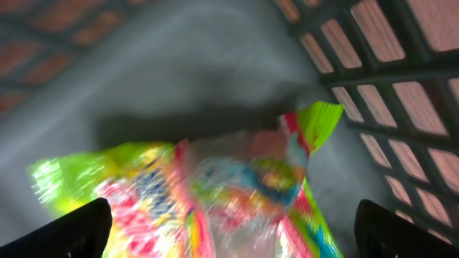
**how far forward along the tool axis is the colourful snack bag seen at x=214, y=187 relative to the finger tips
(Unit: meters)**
Around 0.037 meters

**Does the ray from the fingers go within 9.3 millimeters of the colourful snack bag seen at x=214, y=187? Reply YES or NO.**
NO

